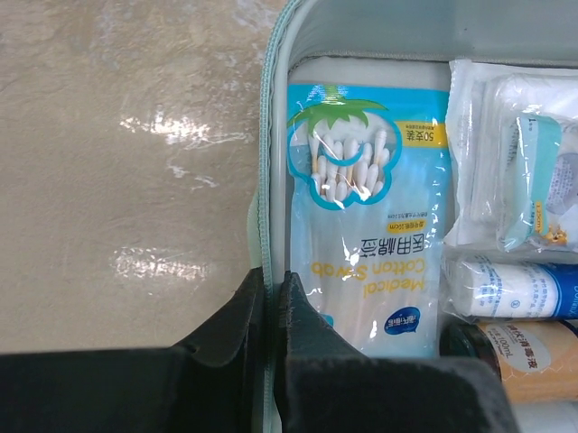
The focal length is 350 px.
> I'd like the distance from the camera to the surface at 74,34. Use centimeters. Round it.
18 centimeters, roughly.
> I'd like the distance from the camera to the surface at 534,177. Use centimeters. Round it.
17 centimeters, roughly.
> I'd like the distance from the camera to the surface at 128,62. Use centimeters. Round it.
18 centimeters, roughly.
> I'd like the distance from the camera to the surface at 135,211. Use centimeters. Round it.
20 centimeters, roughly.
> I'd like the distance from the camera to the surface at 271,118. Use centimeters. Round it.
12 centimeters, roughly.
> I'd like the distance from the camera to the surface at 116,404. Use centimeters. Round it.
3 centimeters, roughly.
